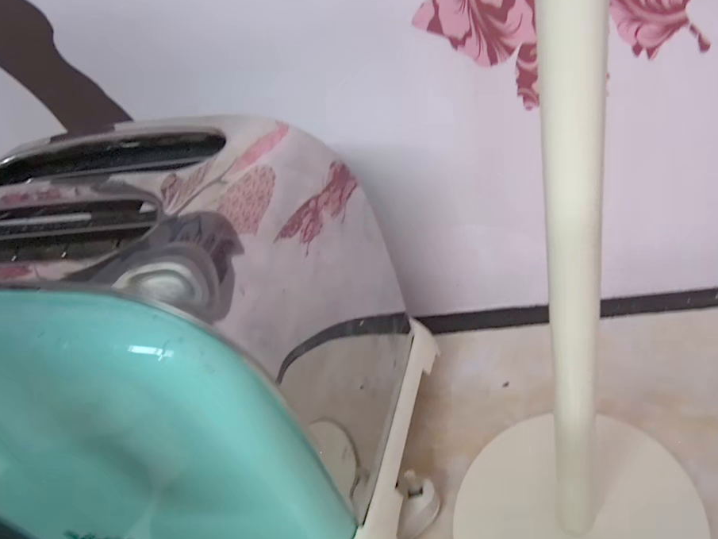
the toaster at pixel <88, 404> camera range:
222 millimeters
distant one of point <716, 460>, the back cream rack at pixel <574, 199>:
point <716, 460>
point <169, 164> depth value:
280 millimeters
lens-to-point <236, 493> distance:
235 millimeters
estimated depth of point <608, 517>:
267 millimeters
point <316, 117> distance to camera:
401 millimeters
